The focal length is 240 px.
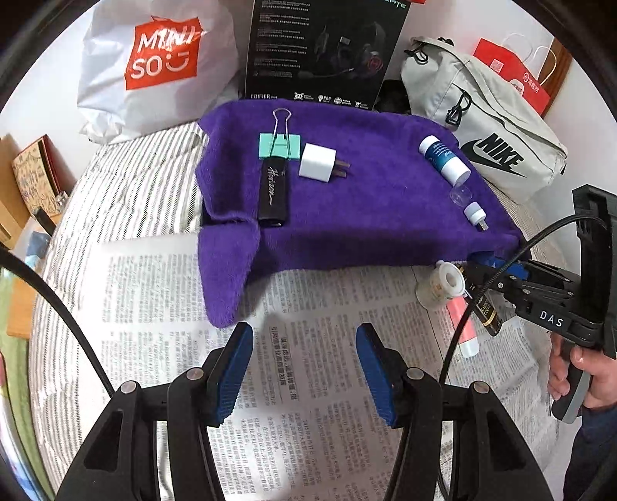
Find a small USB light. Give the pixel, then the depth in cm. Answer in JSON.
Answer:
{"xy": [475, 214], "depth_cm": 21.7}

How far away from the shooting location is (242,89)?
269mm

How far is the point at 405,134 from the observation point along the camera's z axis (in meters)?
0.27

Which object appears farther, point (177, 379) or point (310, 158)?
point (310, 158)

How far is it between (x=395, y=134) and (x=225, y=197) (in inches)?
10.01

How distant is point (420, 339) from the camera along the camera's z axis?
158mm

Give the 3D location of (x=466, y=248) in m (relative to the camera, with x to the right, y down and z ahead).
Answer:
(0.147, -0.018, 0.179)

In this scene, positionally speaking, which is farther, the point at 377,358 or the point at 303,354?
the point at 303,354

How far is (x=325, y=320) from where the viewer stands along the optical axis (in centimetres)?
15.6

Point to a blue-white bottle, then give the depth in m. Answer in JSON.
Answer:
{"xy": [444, 159], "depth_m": 0.247}

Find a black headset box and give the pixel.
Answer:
[320, 50]

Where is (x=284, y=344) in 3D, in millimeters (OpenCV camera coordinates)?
(-13, 48, 144)

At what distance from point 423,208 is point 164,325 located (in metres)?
0.26

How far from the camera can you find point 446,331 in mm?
164

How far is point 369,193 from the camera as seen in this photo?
0.22 m

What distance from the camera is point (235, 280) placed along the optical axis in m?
0.13

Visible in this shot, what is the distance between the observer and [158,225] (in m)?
0.17

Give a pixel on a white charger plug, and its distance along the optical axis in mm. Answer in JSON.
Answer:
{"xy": [318, 163], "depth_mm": 192}

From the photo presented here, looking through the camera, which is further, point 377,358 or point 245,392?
point 245,392

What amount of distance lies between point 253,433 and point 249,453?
0.045 ft

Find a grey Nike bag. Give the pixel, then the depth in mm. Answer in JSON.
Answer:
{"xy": [486, 135], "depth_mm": 248}

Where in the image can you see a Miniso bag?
[154, 66]

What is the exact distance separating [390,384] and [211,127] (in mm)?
265
